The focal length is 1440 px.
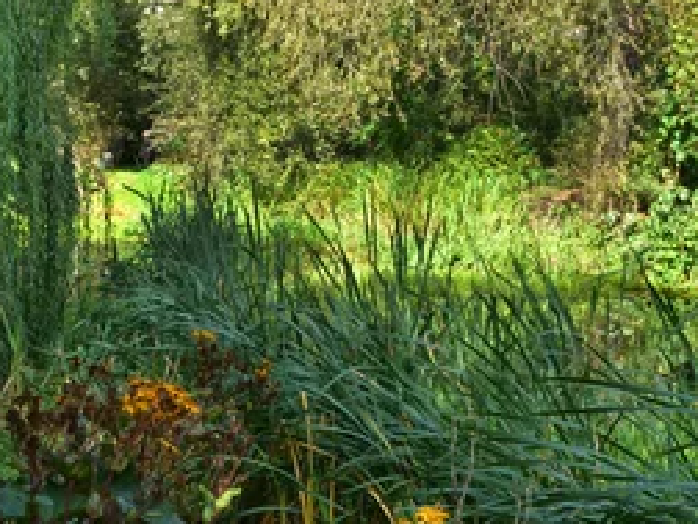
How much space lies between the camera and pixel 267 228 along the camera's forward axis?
5.70 m

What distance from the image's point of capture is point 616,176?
13900 mm

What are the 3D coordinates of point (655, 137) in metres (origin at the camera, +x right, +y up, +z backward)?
(2.98, 1.21, -13.79)

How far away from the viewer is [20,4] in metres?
6.10

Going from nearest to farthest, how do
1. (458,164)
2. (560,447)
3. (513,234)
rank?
(560,447), (513,234), (458,164)

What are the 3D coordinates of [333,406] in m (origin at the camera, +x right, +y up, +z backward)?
(-0.04, -0.36, -3.62)

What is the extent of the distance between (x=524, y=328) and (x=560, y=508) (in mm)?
1000

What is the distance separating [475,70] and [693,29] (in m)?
2.62

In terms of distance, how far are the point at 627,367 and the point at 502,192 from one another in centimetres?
1115

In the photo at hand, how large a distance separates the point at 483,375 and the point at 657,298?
0.45 m

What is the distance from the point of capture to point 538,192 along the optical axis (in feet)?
48.7

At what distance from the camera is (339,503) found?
3.47 metres

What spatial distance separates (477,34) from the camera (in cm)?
1465

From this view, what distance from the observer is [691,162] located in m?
13.8

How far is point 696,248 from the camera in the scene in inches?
530

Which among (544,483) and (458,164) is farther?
(458,164)

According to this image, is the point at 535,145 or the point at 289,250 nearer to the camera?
the point at 289,250

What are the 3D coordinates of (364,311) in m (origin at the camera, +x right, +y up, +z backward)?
(0.04, -0.14, -4.02)

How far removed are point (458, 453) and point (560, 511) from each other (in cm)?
37

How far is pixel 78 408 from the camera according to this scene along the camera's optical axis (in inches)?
73.6

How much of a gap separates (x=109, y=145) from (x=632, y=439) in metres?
21.0

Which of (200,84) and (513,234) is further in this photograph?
(200,84)

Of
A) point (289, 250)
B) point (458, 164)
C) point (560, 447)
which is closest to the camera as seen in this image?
point (560, 447)
